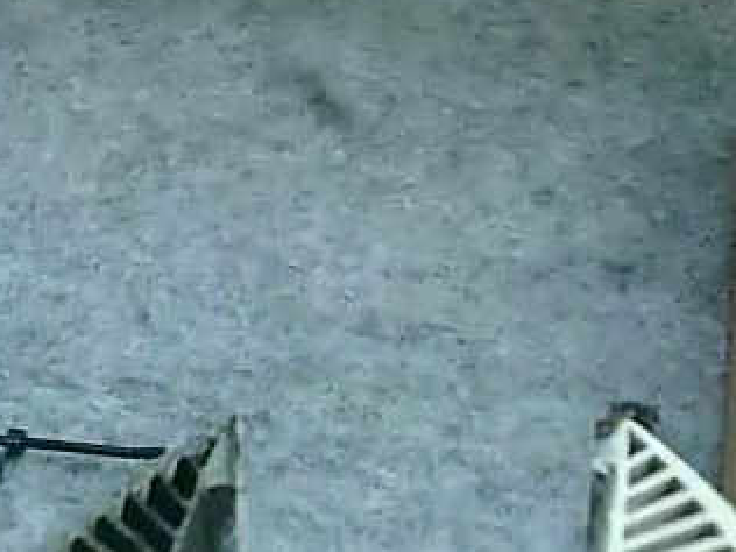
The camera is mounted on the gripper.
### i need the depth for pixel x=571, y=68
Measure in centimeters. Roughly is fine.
31 centimeters or so.

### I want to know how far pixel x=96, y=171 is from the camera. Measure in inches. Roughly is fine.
Roughly 11 inches from the viewpoint.

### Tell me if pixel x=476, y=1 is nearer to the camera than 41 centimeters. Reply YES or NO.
YES

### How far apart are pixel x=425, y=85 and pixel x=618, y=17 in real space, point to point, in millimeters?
~67 millimeters

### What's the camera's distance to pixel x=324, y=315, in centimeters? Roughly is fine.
I'd say 26 centimeters.

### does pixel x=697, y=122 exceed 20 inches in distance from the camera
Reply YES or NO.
NO

